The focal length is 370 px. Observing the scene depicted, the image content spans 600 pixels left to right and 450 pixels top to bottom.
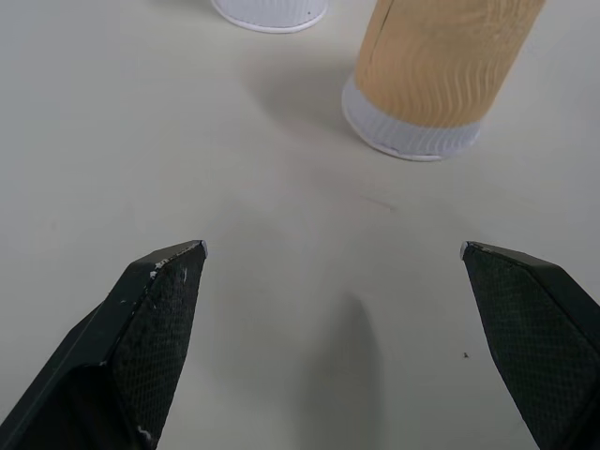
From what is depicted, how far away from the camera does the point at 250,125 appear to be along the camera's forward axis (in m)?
0.186

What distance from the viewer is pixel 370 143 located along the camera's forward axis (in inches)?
7.01

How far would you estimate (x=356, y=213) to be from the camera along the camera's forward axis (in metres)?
0.164

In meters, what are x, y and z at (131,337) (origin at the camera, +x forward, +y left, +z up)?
(0.061, 0.028, -0.019)

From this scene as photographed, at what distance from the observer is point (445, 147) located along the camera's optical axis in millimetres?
173

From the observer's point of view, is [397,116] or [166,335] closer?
[166,335]

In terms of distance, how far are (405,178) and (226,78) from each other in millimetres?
112

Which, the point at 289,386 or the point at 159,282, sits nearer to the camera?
the point at 159,282

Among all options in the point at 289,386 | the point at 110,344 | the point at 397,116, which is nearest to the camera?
the point at 110,344

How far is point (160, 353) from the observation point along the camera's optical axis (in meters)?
0.071

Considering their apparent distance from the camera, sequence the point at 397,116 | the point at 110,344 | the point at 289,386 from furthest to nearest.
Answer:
the point at 397,116 > the point at 289,386 > the point at 110,344

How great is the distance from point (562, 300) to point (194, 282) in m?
0.078

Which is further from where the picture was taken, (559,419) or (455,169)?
(455,169)

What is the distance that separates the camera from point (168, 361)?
0.073m

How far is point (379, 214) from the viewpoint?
0.540 feet

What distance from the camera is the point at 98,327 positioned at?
0.061 meters

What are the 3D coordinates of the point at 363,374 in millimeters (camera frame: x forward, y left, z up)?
(126, -22, -51)

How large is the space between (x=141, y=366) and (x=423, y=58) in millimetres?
135

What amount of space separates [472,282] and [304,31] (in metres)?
0.192

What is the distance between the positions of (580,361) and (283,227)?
0.366 ft

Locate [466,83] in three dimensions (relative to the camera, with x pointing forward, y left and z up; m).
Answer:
(0.144, -0.065, 0.056)

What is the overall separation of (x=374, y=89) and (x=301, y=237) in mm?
71

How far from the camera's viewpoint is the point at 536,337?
70mm
